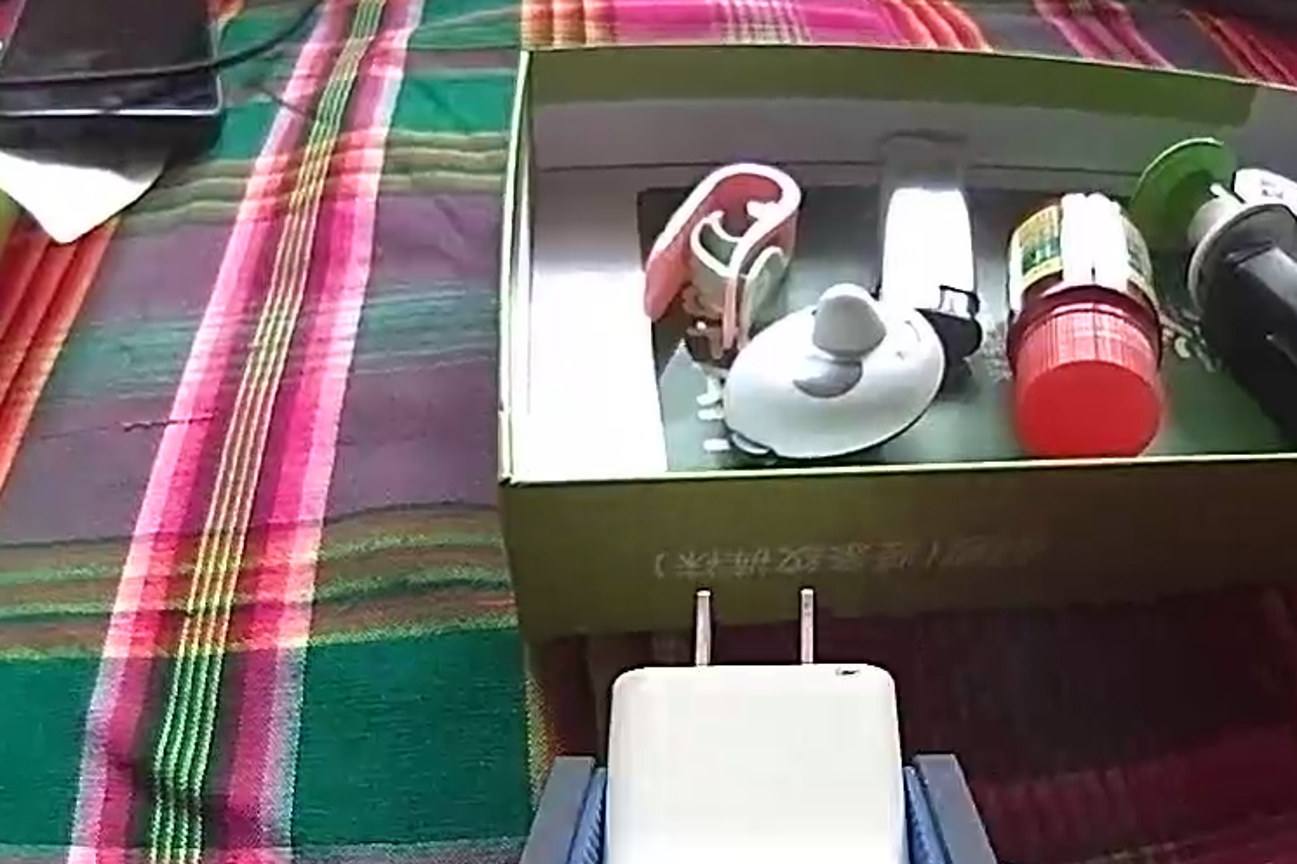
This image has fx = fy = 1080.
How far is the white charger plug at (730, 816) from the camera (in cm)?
11.3
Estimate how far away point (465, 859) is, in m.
0.15
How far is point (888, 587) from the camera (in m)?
0.17
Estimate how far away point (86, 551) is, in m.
0.18
